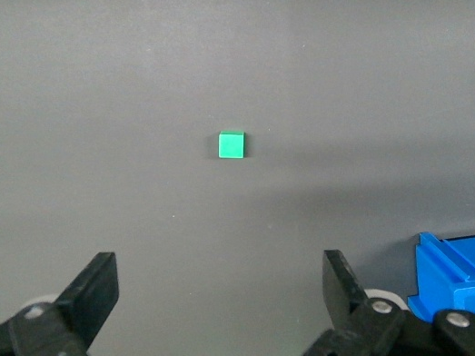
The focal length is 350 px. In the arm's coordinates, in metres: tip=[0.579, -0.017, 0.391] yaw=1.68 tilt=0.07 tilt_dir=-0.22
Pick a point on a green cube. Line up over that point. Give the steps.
Green cube: pixel (232, 145)
Where the gripper would land: (242, 143)
Error right in the picture ≈ -0.016 m
Error up in the picture ≈ -0.004 m
Picture right, in the arm's axes = (cos(yaw), sin(yaw)) = (cos(1.68), sin(1.68)) = (-0.109, 0.994)
Picture up, in the arm's axes = (-sin(yaw), cos(yaw)) = (-0.994, -0.109)
Move = error right * picture right + error up * picture up = -0.016 * (-0.109, 0.994) + (-0.004) * (-0.994, -0.109) = (0.006, -0.015) m
Target = tip + move = (0.579, -0.017) + (0.006, -0.015) = (0.585, -0.032) m
Distance to move = sqrt(0.006^2 + (-0.015)^2) = 0.016 m
Lined up before the move (within 0.02 m)? 0.016 < 0.02, so yes
